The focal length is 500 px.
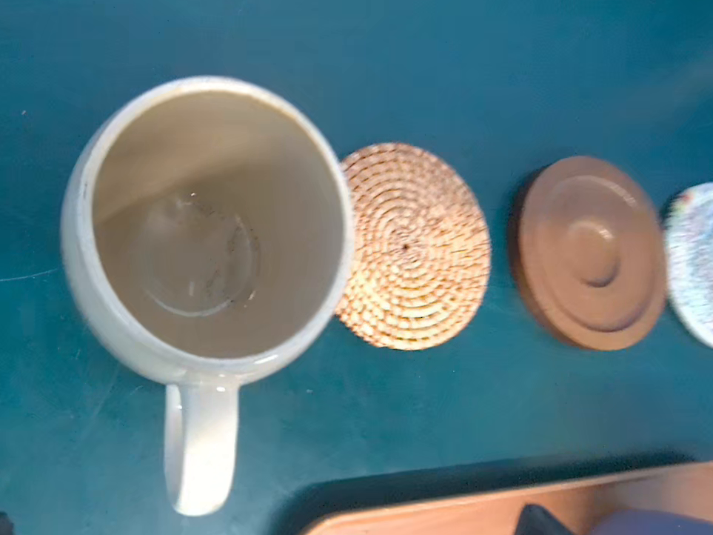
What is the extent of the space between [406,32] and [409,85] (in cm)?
3.1

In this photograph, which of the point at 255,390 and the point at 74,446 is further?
the point at 255,390

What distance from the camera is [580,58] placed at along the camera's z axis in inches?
14.03

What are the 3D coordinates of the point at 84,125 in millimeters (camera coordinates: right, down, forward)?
(-128, -62, 211)

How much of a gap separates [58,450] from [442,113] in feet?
0.847

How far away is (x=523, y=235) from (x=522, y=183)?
3.5 centimetres

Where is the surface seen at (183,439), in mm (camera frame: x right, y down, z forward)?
(-53, 48, 145)

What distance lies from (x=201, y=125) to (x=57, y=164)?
9.2 centimetres

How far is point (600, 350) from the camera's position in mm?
319

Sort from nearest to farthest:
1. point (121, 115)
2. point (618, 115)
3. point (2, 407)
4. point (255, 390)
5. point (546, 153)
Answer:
point (121, 115), point (2, 407), point (255, 390), point (546, 153), point (618, 115)

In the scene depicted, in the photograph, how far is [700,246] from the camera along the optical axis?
0.371 meters

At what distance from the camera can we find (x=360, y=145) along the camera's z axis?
27.6cm

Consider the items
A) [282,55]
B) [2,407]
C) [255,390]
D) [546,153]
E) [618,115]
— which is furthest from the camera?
[618,115]

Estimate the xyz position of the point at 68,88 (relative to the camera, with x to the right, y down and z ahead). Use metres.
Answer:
(-0.136, -0.078, 0.210)

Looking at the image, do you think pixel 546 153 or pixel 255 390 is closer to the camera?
pixel 255 390

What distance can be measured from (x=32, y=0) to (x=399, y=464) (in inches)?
10.94

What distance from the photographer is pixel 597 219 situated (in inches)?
13.14

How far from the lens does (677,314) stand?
14.20 inches

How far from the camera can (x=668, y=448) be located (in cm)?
34.5

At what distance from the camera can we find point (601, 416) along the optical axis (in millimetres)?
326

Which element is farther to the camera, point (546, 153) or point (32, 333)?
point (546, 153)

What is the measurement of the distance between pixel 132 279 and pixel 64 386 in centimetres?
5.1

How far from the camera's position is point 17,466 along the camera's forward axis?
187 millimetres
